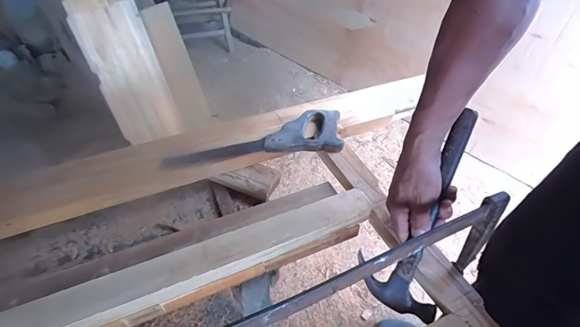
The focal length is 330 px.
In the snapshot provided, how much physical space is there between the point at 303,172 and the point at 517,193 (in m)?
0.821

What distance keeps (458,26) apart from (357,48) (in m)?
1.285

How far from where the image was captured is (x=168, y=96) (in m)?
1.268

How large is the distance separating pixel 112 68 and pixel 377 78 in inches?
40.45

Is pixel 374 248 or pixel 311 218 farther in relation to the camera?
pixel 374 248

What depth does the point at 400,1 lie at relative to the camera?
1.338 meters

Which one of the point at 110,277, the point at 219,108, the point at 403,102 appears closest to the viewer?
the point at 110,277

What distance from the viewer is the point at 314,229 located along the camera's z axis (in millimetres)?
501

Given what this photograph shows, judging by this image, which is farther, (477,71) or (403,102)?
(403,102)

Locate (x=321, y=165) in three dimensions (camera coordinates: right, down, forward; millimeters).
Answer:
(126, 8, 1323)

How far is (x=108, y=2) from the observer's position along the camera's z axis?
3.473 ft

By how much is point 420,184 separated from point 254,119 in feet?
1.273

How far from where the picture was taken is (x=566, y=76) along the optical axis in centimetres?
108.3

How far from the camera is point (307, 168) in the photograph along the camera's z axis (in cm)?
132.5

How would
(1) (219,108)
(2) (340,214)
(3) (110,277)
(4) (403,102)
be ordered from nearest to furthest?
(3) (110,277)
(2) (340,214)
(4) (403,102)
(1) (219,108)

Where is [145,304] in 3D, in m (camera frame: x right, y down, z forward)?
(-0.193, 0.187, 0.434)

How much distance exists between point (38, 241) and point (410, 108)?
30.91 inches

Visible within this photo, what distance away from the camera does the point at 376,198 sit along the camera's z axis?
548 mm

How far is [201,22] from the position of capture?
6.946ft

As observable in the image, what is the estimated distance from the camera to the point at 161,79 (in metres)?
1.173

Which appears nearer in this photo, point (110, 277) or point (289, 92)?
point (110, 277)

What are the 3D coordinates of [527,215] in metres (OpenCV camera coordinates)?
(0.384, 0.084, 0.527)

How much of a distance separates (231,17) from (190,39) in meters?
0.297
